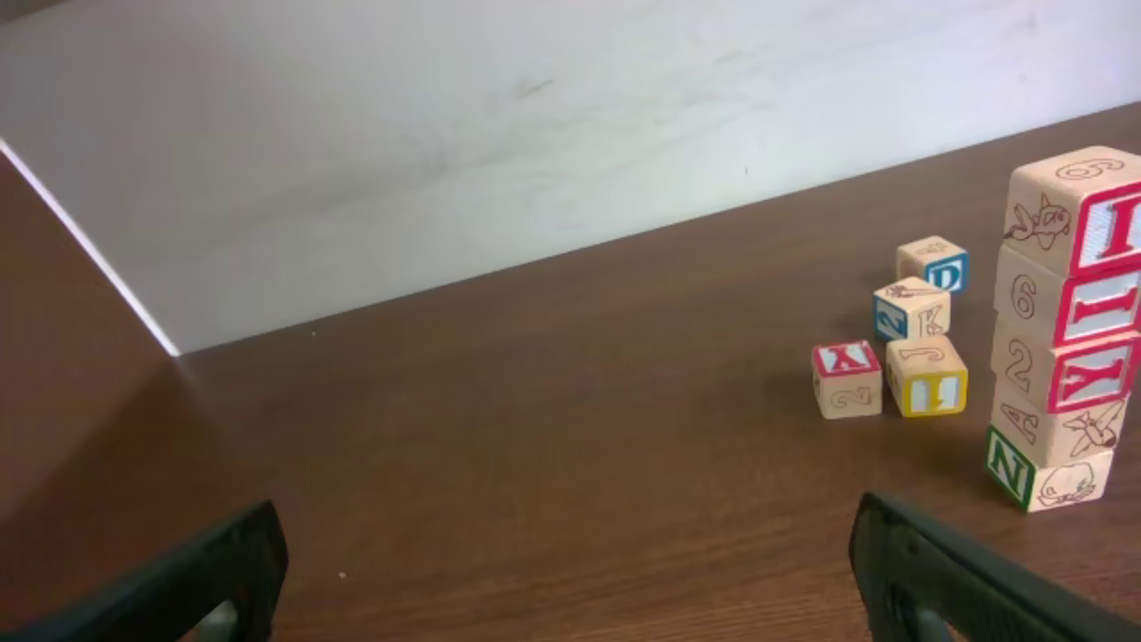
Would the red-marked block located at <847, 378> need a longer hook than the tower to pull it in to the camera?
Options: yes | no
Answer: yes
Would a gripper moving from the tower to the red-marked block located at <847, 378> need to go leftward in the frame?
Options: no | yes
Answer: yes
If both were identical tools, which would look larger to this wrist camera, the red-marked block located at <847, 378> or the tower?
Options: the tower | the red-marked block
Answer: the tower
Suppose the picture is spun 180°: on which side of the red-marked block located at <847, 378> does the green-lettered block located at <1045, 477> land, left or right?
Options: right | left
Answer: left
